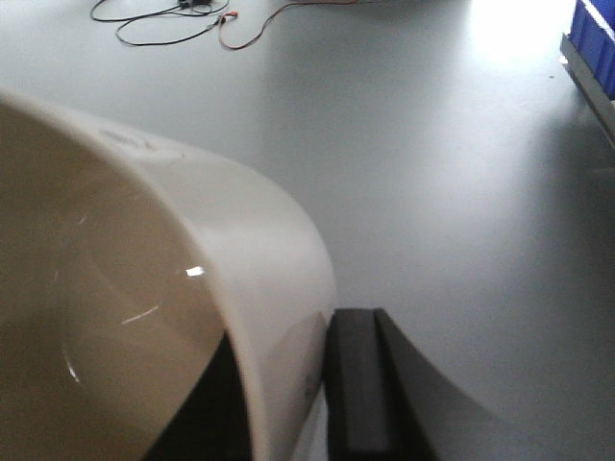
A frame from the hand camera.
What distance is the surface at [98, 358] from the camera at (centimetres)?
15.9
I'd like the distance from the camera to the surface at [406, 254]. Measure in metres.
1.362
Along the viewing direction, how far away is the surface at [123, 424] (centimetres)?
15.5
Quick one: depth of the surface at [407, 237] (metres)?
1.404
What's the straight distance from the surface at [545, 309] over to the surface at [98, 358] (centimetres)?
123.5
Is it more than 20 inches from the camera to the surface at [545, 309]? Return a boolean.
true
